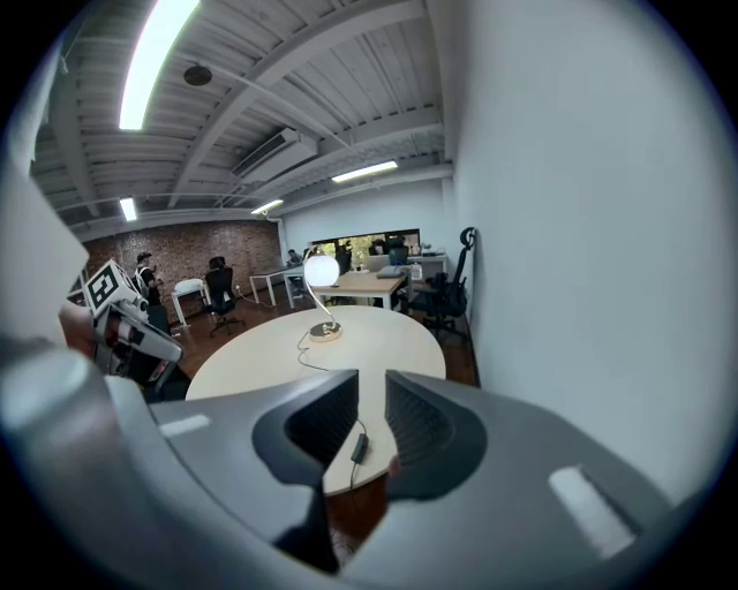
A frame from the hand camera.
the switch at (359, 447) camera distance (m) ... 0.27
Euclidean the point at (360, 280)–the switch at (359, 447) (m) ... 1.60
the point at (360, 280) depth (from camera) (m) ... 1.81
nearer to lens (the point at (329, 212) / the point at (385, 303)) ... point at (385, 303)
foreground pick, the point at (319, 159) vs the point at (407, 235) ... point at (319, 159)
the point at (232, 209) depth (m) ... 3.65
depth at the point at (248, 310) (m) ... 3.60
